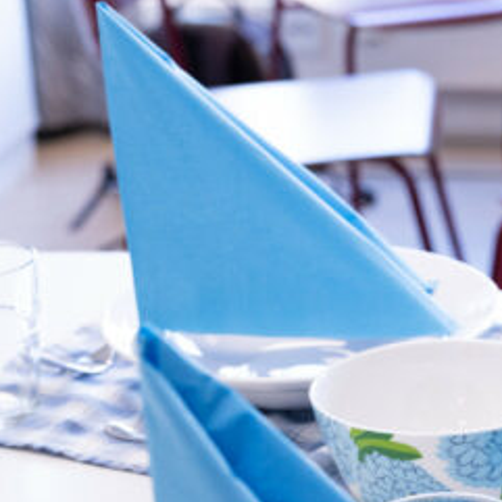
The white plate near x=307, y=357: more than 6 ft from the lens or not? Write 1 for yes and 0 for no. 0
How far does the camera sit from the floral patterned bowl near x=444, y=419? About 4.2 ft from the camera.
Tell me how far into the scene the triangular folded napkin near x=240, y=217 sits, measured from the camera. About 4.1 ft.
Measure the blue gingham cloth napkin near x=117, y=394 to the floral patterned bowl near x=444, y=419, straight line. Looks like 0.7 ft.
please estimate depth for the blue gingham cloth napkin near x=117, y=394 About 4.5 ft.
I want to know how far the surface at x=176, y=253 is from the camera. The surface at x=176, y=253 sits about 4.1 ft away.
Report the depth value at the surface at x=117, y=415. I'd say 4.4 ft.
